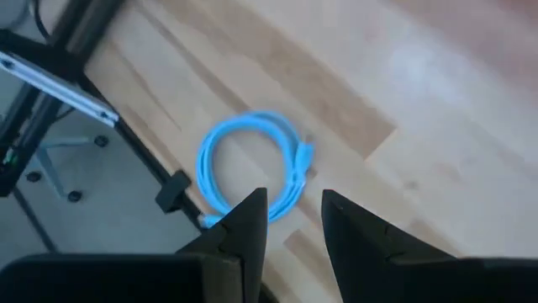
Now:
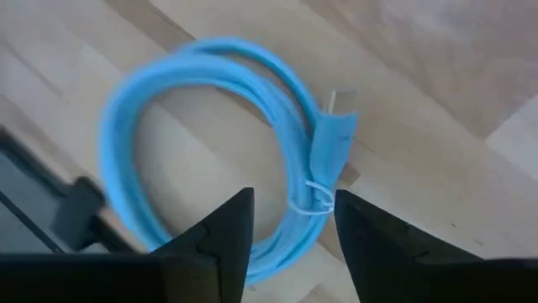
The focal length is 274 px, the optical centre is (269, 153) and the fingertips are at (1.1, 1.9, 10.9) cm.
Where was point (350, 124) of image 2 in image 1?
[312, 148]
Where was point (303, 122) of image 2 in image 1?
[293, 146]
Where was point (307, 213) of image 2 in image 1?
[291, 183]
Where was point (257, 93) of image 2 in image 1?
[275, 133]
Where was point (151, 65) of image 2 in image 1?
[231, 119]
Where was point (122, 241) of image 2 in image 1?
[195, 207]
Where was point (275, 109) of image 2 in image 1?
[282, 141]
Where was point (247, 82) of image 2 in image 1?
[272, 129]
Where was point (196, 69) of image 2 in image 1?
[251, 122]
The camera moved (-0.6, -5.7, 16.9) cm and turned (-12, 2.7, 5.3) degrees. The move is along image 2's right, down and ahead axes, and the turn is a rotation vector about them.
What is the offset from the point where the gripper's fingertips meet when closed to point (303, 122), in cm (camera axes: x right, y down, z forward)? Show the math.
Same point in image 1: (293, 146)
Lens distortion: small
Corrected for the turn = (293, 146) rotated by (12, -2.7, -5.3) degrees = (277, 86)
Shift in y = 86 - 122 = -36 px
Pixels from centre = 86 - 153 = -67 px
Depth = (focal length * move down - pixels from centre * move ahead) / shift = (274 * (-5.7) - (-67) * 16.9) / (-36) = (-1561.8 - (-1132.3)) / (-36) = -429.5 / (-36) = 11.9 cm
Right of the camera = (x - centre x) * depth / focal length = (303 - 269) * 11.9 / 274 = 1.5 cm
Down from the camera = (y - centre y) * depth / focal length = (122 - 153) * 11.9 / 274 = -1.3 cm
Offset = (right, down, depth) - fingertips = (1.5, -1.3, 11.9) - (1.1, 1.9, 10.9) = (0.4, -3.2, 1.0) cm
Would closing now pinch that exact spot? no
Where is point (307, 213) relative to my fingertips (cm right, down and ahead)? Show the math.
Same point in image 1: (291, 183)
Lens distortion: small
Corrected for the turn = (291, 183) rotated by (12, -2.7, -5.3) degrees = (278, 124)
Shift in y = 124 - 213 = -89 px
Pixels from centre = 124 - 153 = -29 px
Depth = (focal length * move down - pixels from centre * move ahead) / shift = (274 * (-5.7) - (-29) * 16.9) / (-89) = (-1561.8 - (-490.1)) / (-89) = -1071.7 / (-89) = 12.0 cm
Right of the camera = (x - centre x) * depth / focal length = (307 - 269) * 12.0 / 274 = 1.7 cm
Down from the camera = (y - centre y) * depth / focal length = (213 - 153) * 12.0 / 274 = 2.6 cm
Offset = (right, down, depth) - fingertips = (1.7, 2.6, 12.0) - (1.1, 1.9, 10.9) = (0.6, 0.7, 1.1) cm
Would closing now pinch that exact spot? maybe
